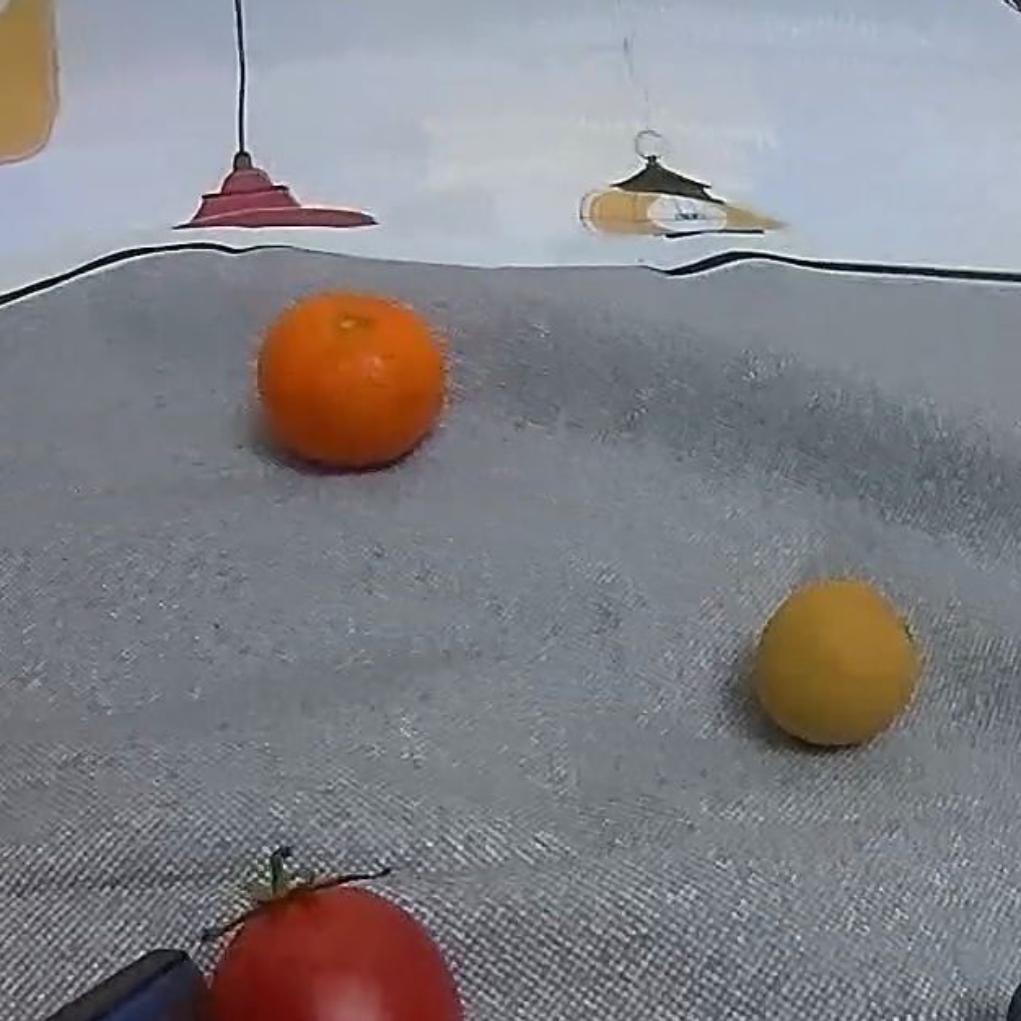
Suppose a pointer is wrongly resting on the orange located at [355, 370] instead of the yellow-green small fruit located at [834, 678]. To fix it, should it slide left or right in the picture?
Answer:
right
Mirror this picture across its horizontal midline: is the orange located at [355, 370] now left or right of centre?
Answer:
left
After a left-right mirror of this image, would the yellow-green small fruit located at [834, 678] sit in the left or right half?
Answer:
left
If the photo is rotated 90 degrees clockwise, which ends up farther left: the yellow-green small fruit located at [834, 678] or the orange located at [355, 370]?
Answer:
the yellow-green small fruit
